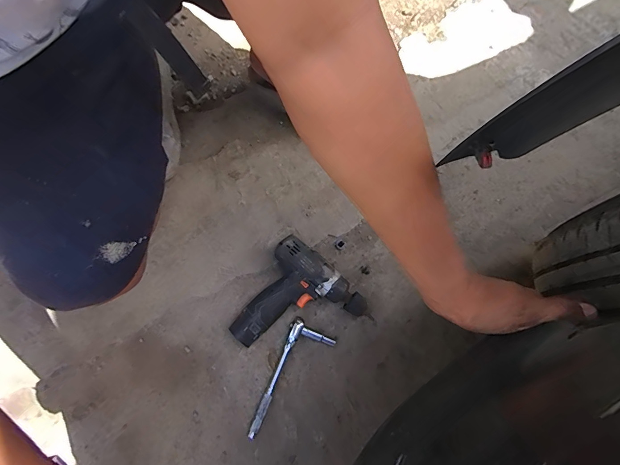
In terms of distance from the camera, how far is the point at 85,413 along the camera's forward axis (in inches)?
21.44

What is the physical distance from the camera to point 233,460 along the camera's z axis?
0.54 meters

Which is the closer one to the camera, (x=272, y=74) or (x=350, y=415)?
(x=272, y=74)

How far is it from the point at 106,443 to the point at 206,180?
1.491 feet

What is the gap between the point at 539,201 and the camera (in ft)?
2.31

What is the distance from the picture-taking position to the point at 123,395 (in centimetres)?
55.9

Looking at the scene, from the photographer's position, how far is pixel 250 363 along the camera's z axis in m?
0.59

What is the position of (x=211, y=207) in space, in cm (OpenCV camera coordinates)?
(-18.3, -4.7, 64.9)

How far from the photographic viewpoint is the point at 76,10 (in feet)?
0.99

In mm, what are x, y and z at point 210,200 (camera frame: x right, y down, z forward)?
(-185, -60, 654)

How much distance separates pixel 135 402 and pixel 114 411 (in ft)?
0.11

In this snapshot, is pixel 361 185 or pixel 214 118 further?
pixel 214 118

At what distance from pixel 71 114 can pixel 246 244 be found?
1.154 ft

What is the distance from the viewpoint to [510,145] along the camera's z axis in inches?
11.68

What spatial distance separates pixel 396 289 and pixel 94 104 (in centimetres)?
52.5

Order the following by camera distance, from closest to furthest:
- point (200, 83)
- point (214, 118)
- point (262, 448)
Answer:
point (200, 83)
point (262, 448)
point (214, 118)

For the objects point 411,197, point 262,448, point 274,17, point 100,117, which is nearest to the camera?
point 274,17

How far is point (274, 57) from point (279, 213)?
43.2cm

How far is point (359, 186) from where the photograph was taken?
0.28 meters

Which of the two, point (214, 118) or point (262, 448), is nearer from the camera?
point (262, 448)

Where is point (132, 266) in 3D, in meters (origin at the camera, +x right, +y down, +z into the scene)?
(-0.173, 0.033, 0.342)

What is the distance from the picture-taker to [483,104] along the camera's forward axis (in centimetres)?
76.1

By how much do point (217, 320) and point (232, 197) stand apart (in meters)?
0.22
